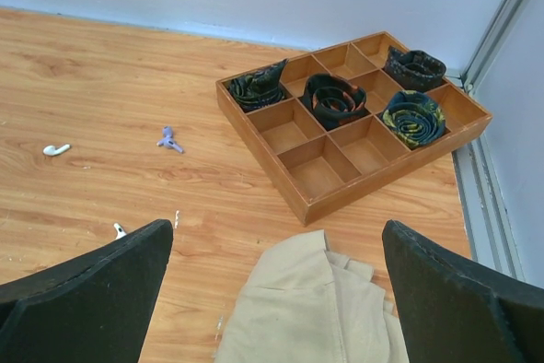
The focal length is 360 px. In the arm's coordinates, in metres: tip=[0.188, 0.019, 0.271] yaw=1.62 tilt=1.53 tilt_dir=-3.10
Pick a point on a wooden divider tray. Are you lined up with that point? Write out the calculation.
Wooden divider tray: pixel (265, 166)
Going straight down, the gripper lands at: (264, 357)
Error right in the picture ≈ -0.009 m
Error up in the picture ≈ 0.247 m
Picture right, in the arm's axes = (cos(yaw), sin(yaw)) = (cos(1.62), sin(1.62)) = (-0.049, 0.999)
Picture up, in the arm's axes = (-sin(yaw), cos(yaw)) = (-0.999, -0.049)
Move = error right × picture right + error up × picture up = -0.009 × (-0.049, 0.999) + 0.247 × (-0.999, -0.049) = (-0.246, -0.021) m
New position = tip + move = (0.188, 0.019) + (-0.246, -0.021) = (-0.058, -0.002) m
Distance to move = √((-0.246)² + (-0.021)²) = 0.247 m
Lined up (within 0.02 m)? 0.247 ≥ 0.02, so no
